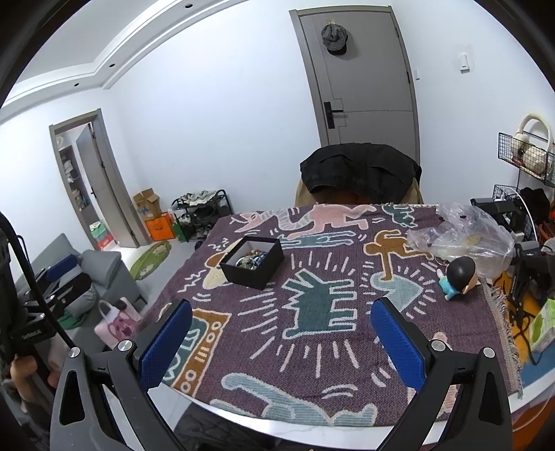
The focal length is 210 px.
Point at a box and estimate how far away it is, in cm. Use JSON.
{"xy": [257, 278], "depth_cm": 43.7}
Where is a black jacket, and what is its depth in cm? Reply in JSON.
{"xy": [378, 172], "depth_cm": 73.1}
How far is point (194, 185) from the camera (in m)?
2.17
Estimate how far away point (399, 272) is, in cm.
40.0
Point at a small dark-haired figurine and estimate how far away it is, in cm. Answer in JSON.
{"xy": [459, 279], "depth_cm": 26.5}
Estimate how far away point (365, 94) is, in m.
1.33
